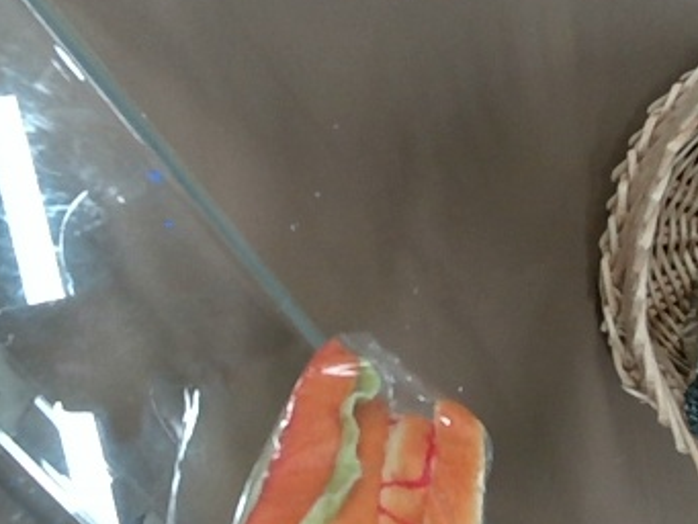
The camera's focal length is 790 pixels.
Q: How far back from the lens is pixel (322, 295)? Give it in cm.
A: 35.3 cm
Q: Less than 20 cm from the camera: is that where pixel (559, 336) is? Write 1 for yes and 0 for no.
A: 0
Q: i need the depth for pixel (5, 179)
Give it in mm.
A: 200 mm
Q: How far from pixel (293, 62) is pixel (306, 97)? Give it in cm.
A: 1.5 cm
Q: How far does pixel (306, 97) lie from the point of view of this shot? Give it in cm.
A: 33.9 cm
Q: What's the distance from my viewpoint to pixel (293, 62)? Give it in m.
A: 0.336 m
